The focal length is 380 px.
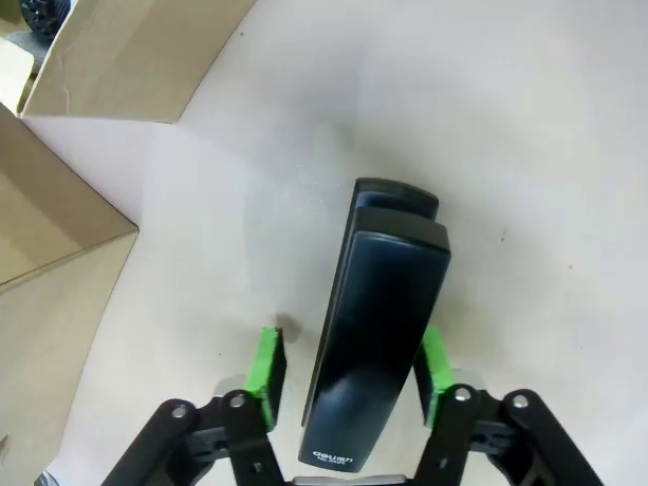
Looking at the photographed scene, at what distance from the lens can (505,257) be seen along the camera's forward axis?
0.146m

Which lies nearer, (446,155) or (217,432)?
(217,432)

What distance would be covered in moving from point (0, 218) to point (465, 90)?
0.587 ft

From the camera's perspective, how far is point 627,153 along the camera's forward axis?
128mm

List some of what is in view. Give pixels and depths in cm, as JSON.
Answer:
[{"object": "black stapler", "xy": [382, 295], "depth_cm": 10.2}]

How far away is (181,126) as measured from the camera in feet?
0.489

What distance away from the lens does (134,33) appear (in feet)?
0.288

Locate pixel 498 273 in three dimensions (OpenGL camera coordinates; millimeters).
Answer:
(73, -13, -148)

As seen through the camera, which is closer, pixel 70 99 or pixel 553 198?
pixel 70 99

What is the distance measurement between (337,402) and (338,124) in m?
0.101

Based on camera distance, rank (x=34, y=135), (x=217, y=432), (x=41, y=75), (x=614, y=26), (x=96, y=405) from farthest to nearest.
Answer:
1. (x=96, y=405)
2. (x=34, y=135)
3. (x=614, y=26)
4. (x=217, y=432)
5. (x=41, y=75)

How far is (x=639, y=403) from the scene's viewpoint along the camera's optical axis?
0.504ft

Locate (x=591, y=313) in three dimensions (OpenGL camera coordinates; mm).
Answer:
(126, -33, -146)

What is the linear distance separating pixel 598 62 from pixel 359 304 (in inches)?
5.76

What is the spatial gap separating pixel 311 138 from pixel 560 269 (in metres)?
0.121

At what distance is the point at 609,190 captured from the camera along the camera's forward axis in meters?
0.133

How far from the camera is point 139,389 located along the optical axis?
186 mm

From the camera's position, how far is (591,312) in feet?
0.479
